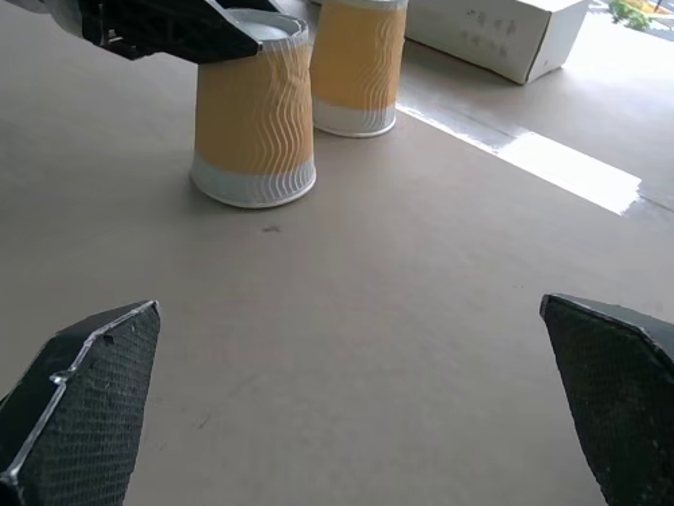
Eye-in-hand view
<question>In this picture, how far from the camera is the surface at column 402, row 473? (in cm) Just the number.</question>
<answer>18.2</answer>
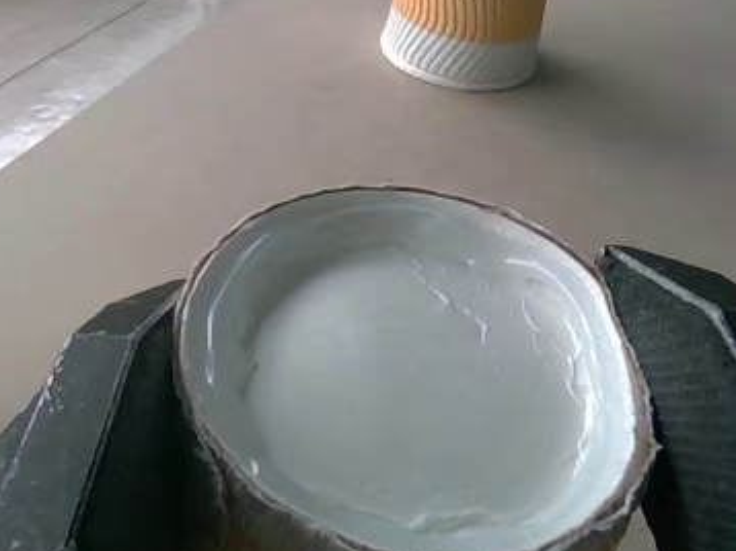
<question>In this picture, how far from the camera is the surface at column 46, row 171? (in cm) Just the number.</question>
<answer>25.2</answer>
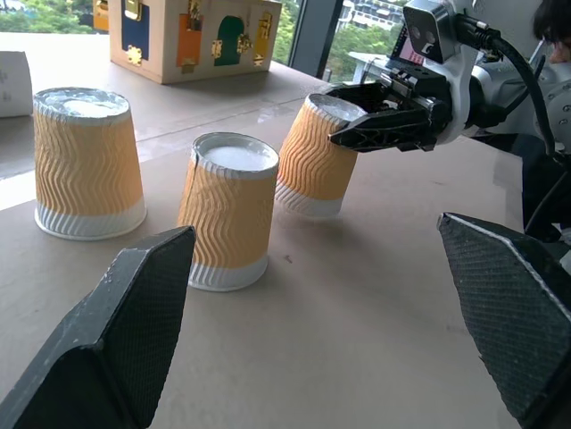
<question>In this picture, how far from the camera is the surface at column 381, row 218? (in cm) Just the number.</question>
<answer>35.5</answer>
